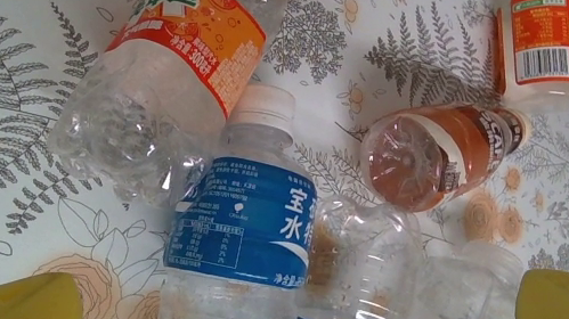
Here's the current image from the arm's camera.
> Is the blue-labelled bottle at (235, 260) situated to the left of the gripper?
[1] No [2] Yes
[2] Yes
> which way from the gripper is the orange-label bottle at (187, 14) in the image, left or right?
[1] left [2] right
[1] left
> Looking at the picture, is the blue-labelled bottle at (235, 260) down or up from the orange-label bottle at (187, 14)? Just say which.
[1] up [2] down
[2] down
